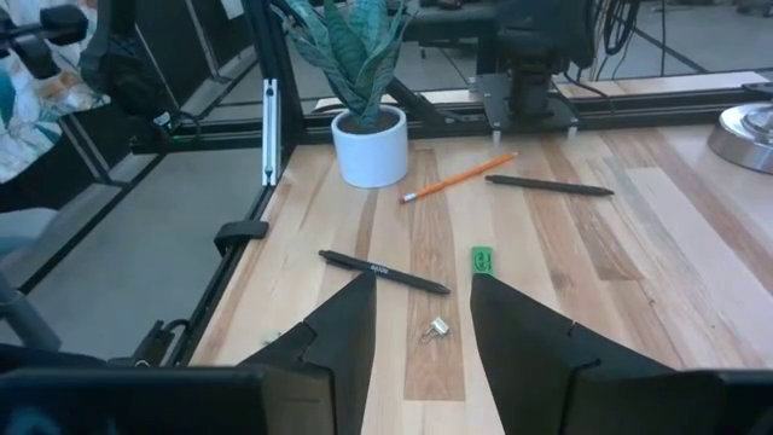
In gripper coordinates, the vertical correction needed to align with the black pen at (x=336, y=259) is 12.5 cm down.
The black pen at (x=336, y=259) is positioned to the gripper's left.
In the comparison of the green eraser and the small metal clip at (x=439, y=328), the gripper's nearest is the small metal clip.
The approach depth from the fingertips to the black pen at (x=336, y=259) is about 27.0 cm.
